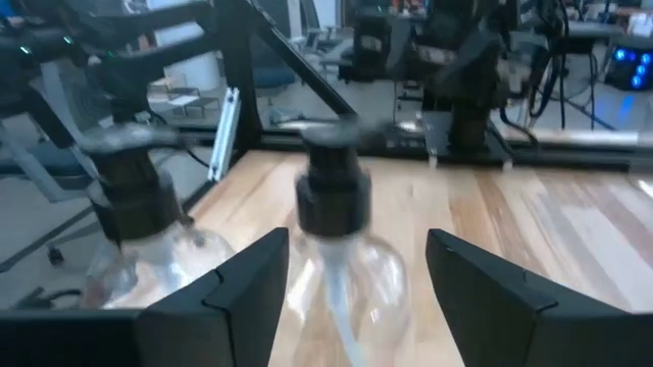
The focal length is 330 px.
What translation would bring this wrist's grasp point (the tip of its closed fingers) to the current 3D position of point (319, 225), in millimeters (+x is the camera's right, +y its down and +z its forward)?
(-13, -3, 16)

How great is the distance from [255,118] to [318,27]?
11.393 ft

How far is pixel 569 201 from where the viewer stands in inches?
15.62

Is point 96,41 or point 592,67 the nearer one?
point 96,41

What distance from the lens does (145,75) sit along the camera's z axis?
1.874 feet

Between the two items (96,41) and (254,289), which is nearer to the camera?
(254,289)

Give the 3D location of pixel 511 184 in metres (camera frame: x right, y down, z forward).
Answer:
(0.246, -0.001, 0.434)

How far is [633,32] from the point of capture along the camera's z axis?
367.5 centimetres

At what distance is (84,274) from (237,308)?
1671 millimetres

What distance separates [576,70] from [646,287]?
375.5 centimetres

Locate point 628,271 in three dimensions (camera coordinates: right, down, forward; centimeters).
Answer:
(27.4, 7.9, 29.6)

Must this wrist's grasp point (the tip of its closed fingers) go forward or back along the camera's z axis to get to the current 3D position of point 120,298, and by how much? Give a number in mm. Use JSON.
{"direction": "forward", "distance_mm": 27}

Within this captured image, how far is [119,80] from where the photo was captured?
1.768 ft

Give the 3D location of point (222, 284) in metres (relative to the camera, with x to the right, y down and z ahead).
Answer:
(-0.021, 0.020, 0.066)

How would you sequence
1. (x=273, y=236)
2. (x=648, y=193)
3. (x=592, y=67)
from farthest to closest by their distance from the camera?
(x=592, y=67)
(x=648, y=193)
(x=273, y=236)

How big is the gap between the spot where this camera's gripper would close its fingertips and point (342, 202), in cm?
1.7

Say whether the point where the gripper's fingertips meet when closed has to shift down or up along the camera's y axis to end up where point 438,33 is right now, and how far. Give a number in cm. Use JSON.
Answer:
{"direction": "up", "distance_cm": 17.5}

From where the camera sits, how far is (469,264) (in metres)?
0.079

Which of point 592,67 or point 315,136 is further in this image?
point 592,67

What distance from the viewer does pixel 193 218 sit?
384 millimetres

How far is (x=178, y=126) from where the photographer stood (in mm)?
598

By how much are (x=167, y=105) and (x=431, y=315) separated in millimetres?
3246

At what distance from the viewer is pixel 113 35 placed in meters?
0.516

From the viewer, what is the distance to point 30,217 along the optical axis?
1746 mm

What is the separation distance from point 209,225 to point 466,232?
28.4 cm

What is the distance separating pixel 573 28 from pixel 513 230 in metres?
0.838

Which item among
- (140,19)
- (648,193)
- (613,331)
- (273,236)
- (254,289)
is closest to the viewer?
(613,331)
